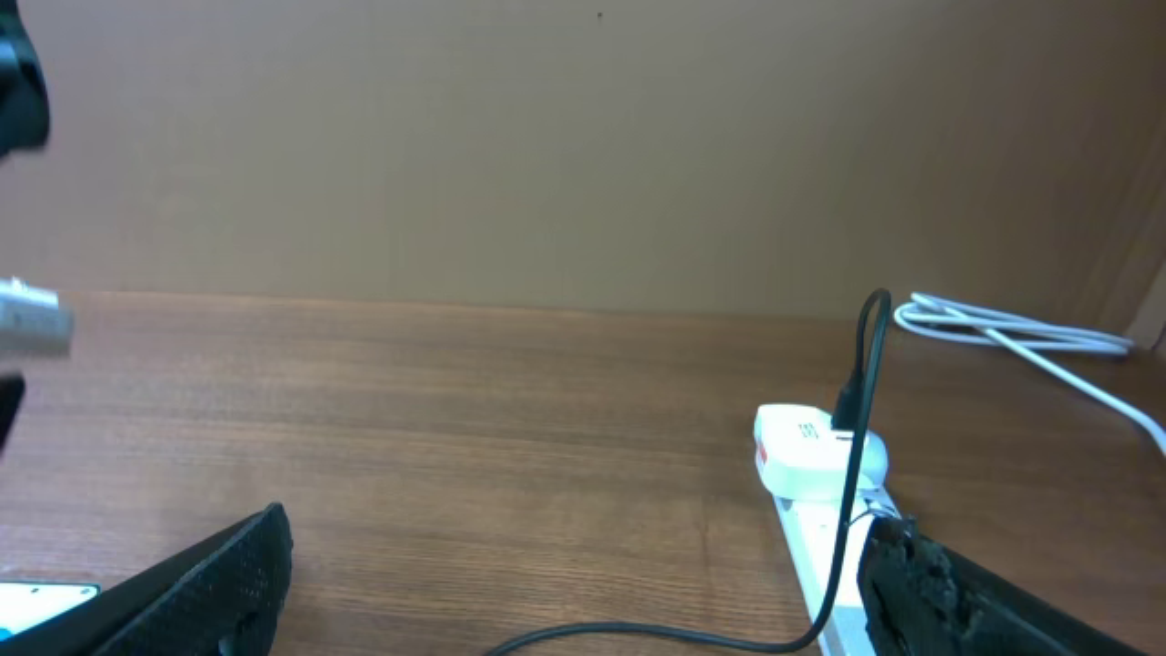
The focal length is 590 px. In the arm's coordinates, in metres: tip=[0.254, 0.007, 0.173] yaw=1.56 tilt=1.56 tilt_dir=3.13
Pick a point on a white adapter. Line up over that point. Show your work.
White adapter: pixel (33, 316)
Going straight down, the gripper lands: below the picture
Error right in the picture ≈ -0.248 m
Error up in the picture ≈ 0.169 m
Picture right, in the arm's axes = (cos(yaw), sin(yaw)) = (cos(1.56), sin(1.56)) = (0.011, 1.000)
Picture up, in the arm's axes = (-sin(yaw), cos(yaw)) = (-1.000, 0.011)
Move = error right × picture right + error up × picture up = -0.248 × (0.011, 1.000) + 0.169 × (-1.000, 0.011) = (-0.172, -0.246) m
Target = tip + move = (0.254, 0.007) + (-0.172, -0.246) = (0.082, -0.239) m
Length of the move = √((-0.172)² + (-0.246)²) = 0.300 m
Lined up before moving (within 0.02 m)? 0.300 ≥ 0.02, so no
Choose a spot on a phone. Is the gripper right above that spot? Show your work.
Phone: pixel (33, 602)
Going straight down, the gripper lands: below the picture
Error right in the picture ≈ -0.268 m
Error up in the picture ≈ 0.133 m
Picture right, in the arm's axes = (cos(yaw), sin(yaw)) = (cos(1.56), sin(1.56)) = (0.011, 1.000)
Picture up, in the arm's axes = (-sin(yaw), cos(yaw)) = (-1.000, 0.011)
Move = error right × picture right + error up × picture up = -0.268 × (0.011, 1.000) + 0.133 × (-1.000, 0.011) = (-0.136, -0.267) m
Target = tip + move = (0.254, 0.007) + (-0.136, -0.267) = (0.118, -0.260) m
Length of the move = √((-0.136)² + (-0.267)²) = 0.300 m
Lined up (within 0.02 m)? 0.300 ≥ 0.02, so no
